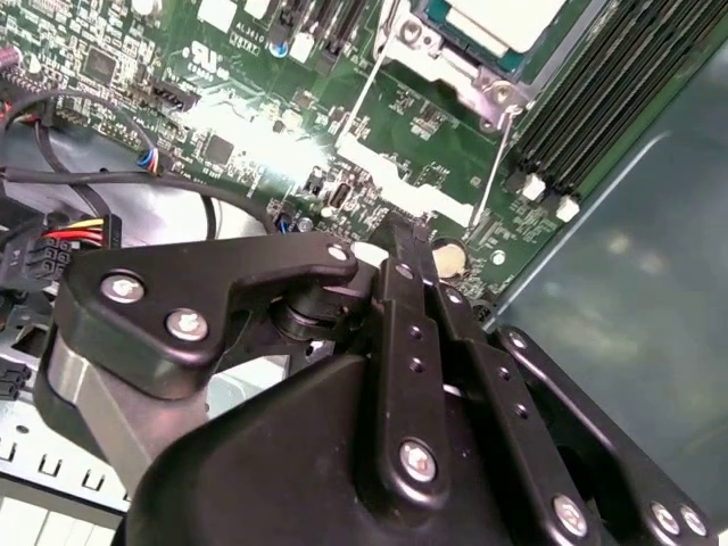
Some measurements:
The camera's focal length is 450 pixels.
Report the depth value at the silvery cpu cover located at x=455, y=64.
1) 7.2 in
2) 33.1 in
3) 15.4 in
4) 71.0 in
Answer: 1
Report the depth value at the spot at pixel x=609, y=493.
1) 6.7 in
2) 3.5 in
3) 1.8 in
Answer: 2
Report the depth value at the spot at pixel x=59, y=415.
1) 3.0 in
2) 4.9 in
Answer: 1
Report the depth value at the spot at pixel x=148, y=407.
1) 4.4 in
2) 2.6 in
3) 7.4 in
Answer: 2
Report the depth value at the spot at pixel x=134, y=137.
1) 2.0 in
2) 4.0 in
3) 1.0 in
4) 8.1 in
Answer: 4
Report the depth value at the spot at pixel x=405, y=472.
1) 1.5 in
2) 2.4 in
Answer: 2
